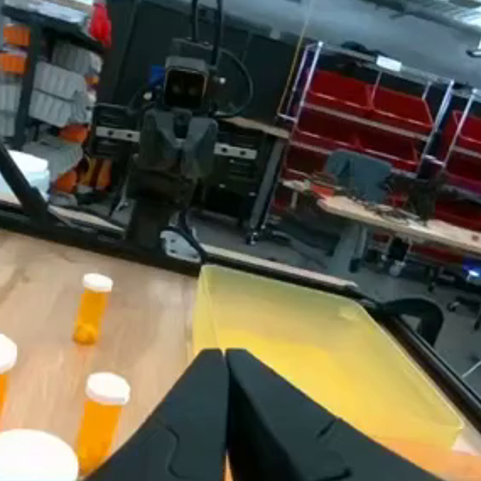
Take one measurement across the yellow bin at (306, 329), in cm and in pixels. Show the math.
True size ≈ 25.6 cm
Opposite edges: (198, 289), (458, 415)
Size in pixels = √((458 - 198)² + (415 - 289)²) = 289 px
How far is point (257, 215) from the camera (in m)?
4.119
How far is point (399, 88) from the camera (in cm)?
443.1
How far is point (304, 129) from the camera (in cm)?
411.6
